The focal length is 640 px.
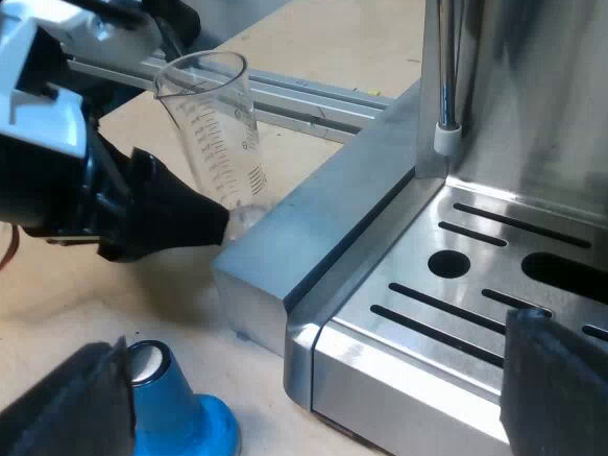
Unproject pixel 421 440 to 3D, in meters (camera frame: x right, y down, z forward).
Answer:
(0.047, 0.085, 0.255)

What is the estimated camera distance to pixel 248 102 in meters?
0.35

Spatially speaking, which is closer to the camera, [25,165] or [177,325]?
[25,165]

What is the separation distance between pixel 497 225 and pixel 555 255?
0.101 ft

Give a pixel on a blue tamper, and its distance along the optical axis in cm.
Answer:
(173, 414), 26.6 cm

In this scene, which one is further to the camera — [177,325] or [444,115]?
[177,325]

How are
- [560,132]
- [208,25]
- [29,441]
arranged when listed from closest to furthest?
[29,441] → [560,132] → [208,25]

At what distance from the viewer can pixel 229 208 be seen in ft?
1.27

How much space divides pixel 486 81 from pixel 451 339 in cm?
11.9

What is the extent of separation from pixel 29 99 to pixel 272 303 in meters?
0.14

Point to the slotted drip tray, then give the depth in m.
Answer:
(450, 284), 0.283 m

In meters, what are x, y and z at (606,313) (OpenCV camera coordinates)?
(0.121, 0.034, 0.258)

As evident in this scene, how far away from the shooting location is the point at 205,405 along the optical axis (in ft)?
0.97

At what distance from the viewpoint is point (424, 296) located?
0.28 m

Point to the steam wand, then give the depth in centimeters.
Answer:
(444, 65), 29.3 centimeters

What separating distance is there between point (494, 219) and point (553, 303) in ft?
0.20

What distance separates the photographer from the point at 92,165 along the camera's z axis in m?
0.29

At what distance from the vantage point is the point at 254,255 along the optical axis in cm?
32.6

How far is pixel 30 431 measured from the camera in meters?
0.07

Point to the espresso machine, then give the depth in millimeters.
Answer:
[503,96], 293 millimeters

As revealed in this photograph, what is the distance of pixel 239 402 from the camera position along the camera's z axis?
1.051 ft
